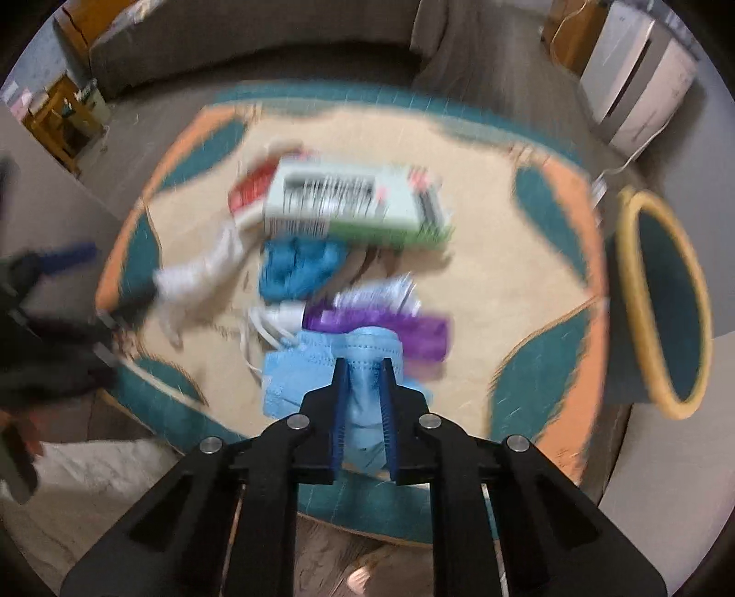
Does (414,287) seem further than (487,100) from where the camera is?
No

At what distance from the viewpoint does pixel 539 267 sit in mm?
201

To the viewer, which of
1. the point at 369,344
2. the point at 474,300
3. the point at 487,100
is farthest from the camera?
the point at 487,100

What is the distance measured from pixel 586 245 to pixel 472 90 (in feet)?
2.386

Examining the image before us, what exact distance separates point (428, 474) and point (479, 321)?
14.8 centimetres

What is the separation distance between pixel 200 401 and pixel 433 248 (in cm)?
21.7

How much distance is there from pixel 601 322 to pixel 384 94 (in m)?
0.328

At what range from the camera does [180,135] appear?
0.615 metres

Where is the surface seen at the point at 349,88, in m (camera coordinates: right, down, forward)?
(-0.017, -0.257, 0.272)

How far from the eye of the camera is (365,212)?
7.05 inches

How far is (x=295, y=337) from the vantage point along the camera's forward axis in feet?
0.526

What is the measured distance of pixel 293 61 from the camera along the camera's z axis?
0.696 m

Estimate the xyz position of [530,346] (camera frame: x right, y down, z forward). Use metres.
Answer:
(0.123, 0.033, 0.182)

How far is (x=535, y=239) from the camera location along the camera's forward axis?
0.209m

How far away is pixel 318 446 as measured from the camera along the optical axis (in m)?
0.071

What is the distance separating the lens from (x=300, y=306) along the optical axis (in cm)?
17.4

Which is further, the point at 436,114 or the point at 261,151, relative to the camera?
the point at 436,114
